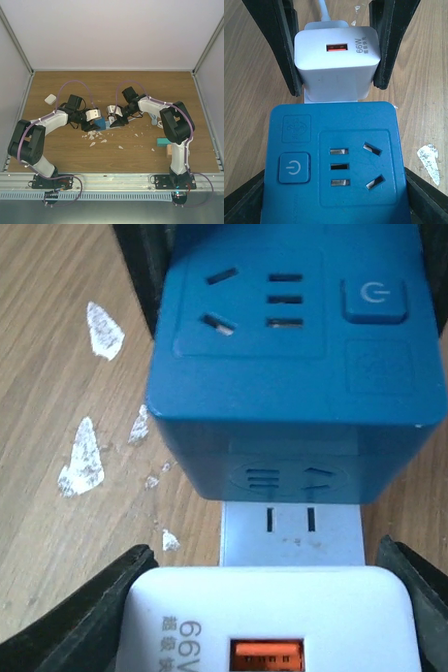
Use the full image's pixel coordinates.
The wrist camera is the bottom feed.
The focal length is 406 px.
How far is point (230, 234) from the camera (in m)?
0.096
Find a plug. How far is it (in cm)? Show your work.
Pixel: (266, 607)
Opposite edges: (123, 620), (413, 620)
Apparent size = 413 - 123 = 290 px
Actual size: about 4.8 cm
Depth = focal length * actual size / apparent size = 406 * 4.8 / 290 = 6.7 cm
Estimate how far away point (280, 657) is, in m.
0.068
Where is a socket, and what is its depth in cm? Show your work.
Pixel: (291, 315)
Opposite edges: (152, 356), (441, 358)
Apparent size = sqrt((441 - 152)^2 + (358 - 356)^2) = 289 px
Actual size: about 5.7 cm
Depth = focal length * actual size / apparent size = 406 * 5.7 / 289 = 8.0 cm
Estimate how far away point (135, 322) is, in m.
0.194
